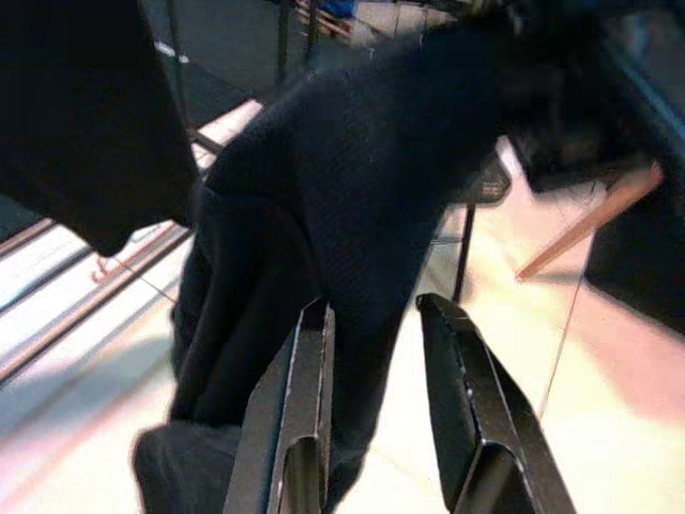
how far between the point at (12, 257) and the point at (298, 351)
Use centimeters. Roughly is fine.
The distance is about 107 centimeters.
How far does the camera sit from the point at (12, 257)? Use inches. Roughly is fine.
Estimated at 36 inches.
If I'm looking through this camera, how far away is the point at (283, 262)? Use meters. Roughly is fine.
About 0.12 meters from the camera.
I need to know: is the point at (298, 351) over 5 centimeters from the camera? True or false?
true
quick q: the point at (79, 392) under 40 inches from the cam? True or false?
true
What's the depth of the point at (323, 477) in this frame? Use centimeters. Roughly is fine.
Estimated at 7 centimeters.
